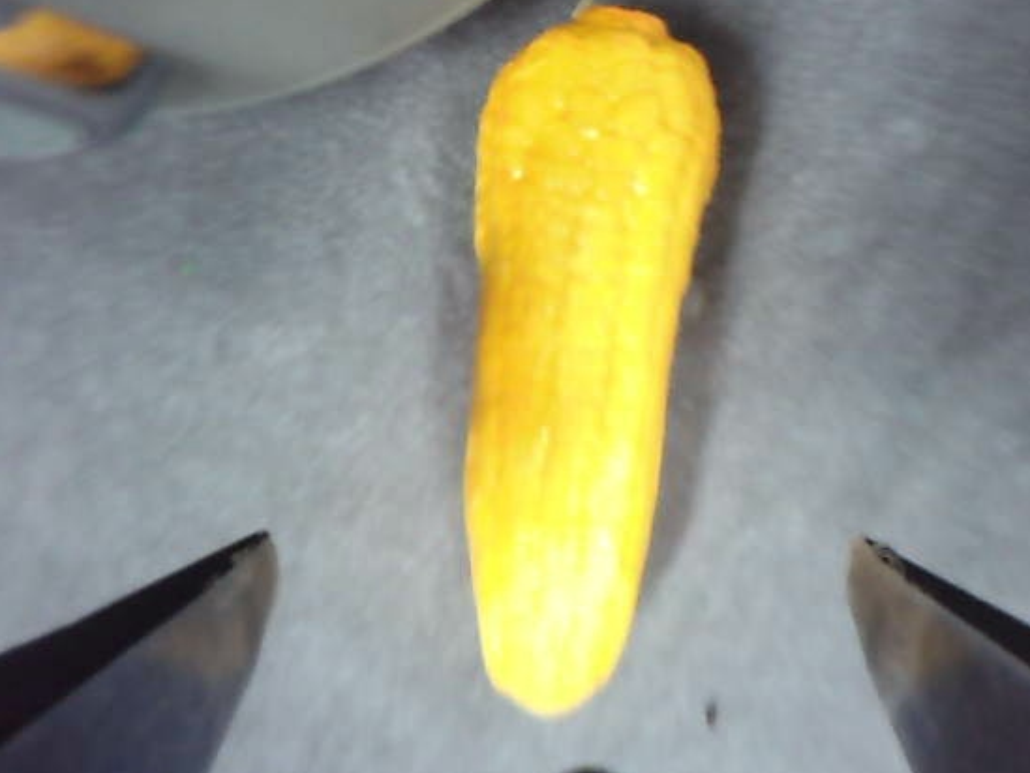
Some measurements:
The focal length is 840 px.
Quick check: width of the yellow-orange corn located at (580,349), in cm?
I'd say 3.6 centimeters.
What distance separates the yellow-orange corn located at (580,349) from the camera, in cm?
It's roughly 14.6 centimeters from the lens.
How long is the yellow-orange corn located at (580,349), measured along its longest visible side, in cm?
Estimated 13.0 centimeters.
